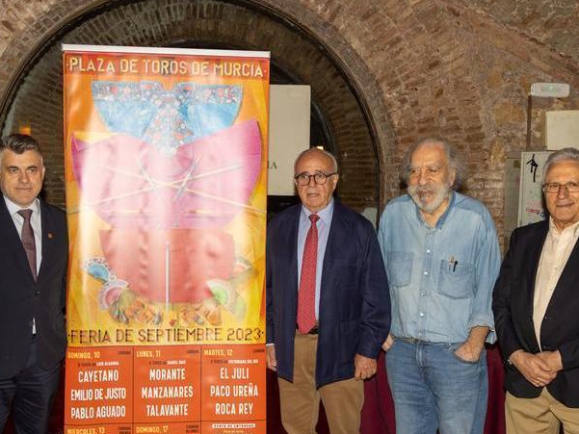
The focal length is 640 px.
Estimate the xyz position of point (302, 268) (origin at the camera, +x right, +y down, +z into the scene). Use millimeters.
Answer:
(66, 272, 3363)

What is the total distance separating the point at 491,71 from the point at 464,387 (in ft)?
10.5

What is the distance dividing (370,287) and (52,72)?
588 centimetres

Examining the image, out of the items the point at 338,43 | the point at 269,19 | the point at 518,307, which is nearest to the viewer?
the point at 518,307

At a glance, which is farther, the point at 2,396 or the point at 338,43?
the point at 338,43

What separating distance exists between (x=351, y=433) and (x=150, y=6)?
608 centimetres

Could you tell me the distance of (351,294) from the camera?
329 cm

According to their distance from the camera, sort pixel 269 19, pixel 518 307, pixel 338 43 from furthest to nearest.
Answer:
1. pixel 269 19
2. pixel 338 43
3. pixel 518 307

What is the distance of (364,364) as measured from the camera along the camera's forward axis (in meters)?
3.28

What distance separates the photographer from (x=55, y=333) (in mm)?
3103

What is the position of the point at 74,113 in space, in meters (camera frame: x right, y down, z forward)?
(-1.04, -0.50, 3.09)

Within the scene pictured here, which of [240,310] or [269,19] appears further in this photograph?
[269,19]

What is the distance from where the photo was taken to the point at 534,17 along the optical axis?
541 centimetres

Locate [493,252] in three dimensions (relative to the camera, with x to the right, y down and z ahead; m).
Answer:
(1.00, 0.18, 3.24)

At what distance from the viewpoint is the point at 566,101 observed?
18.6ft

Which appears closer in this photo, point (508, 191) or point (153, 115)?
point (153, 115)

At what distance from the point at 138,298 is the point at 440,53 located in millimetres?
3447

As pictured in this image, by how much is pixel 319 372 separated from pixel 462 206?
111cm

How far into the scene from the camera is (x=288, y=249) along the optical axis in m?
3.38

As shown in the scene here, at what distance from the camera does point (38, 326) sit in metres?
3.06

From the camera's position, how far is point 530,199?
543 cm

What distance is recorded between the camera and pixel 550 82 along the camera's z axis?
18.4 feet

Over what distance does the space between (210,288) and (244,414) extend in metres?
0.68
